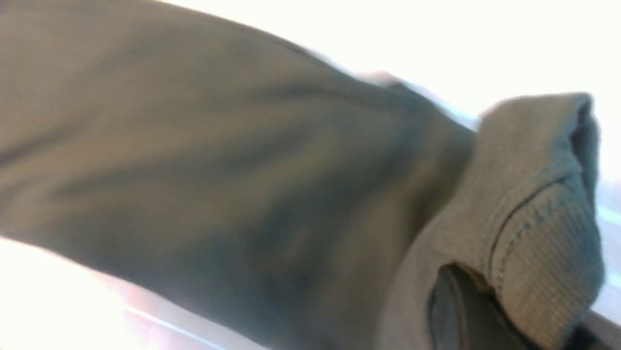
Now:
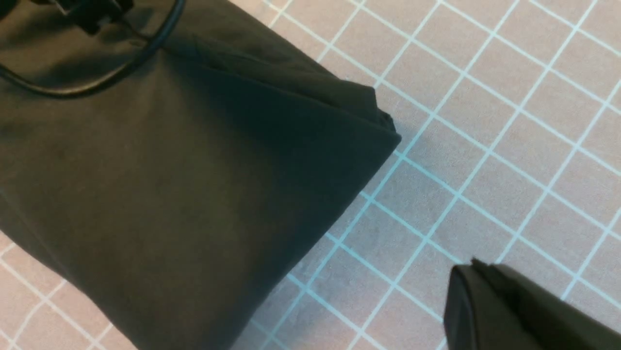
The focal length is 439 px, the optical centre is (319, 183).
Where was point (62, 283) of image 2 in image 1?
[120, 283]
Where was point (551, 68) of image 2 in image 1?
out of view
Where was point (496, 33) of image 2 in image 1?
out of view
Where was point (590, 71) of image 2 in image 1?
out of view
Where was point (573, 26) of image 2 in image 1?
out of view
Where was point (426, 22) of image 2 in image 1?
out of view
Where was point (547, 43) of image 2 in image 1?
out of view
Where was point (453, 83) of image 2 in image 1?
out of view
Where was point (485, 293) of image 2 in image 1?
on the gripper
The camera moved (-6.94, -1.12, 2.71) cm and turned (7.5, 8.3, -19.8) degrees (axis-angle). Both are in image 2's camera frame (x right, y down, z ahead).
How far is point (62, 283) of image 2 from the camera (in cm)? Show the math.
Same point in image 1: (120, 283)
Lens distortion: small
Without the rotation = (120, 283) rotated by (-7.5, -8.3, 19.8) degrees = (-5, 261)
Parallax in x = -5 − 62 = -67 px
Pixels from centre = -5 − 319 = -324 px
Depth = (focal length × move right − pixels from centre × move ahead) ÷ parallax = (439 × (-6.94) − (-324) × 2.71) ÷ (-67) = (-3046.66 − (-878.04)) ÷ (-67) = -2168.62 ÷ (-67) = 32.4 cm
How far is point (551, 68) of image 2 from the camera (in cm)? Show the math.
Same point in image 1: out of view, so can't triangulate
Depth ≈ 33.2 cm
